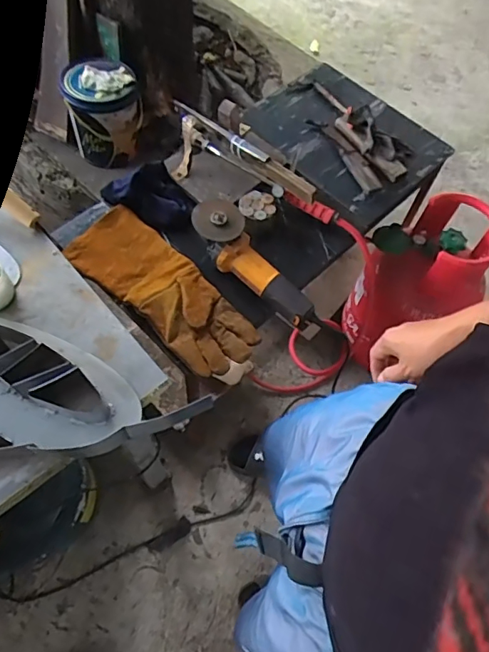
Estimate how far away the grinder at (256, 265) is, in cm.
94.1
